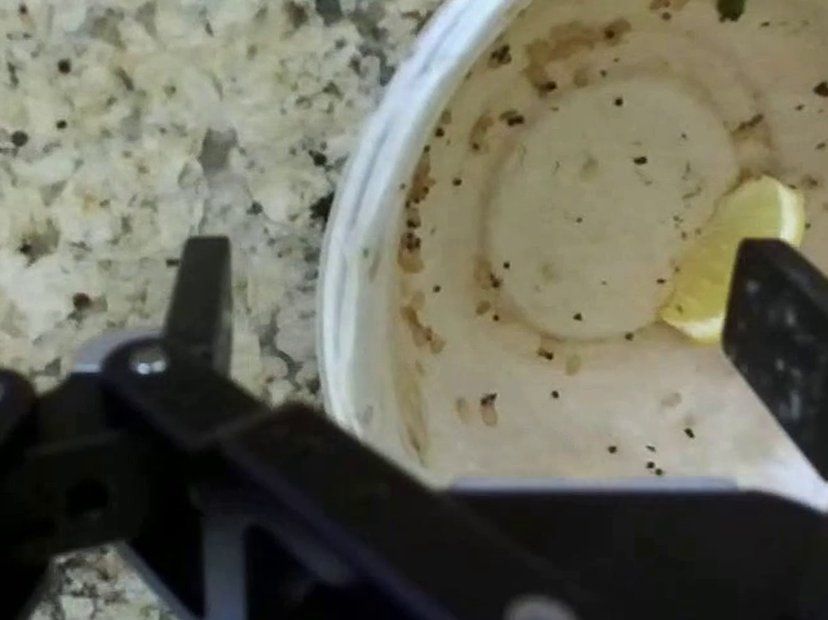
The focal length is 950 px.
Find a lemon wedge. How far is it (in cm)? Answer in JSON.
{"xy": [760, 211], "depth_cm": 28.7}
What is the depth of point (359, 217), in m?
0.207
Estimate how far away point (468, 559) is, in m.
0.075
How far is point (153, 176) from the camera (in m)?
0.263
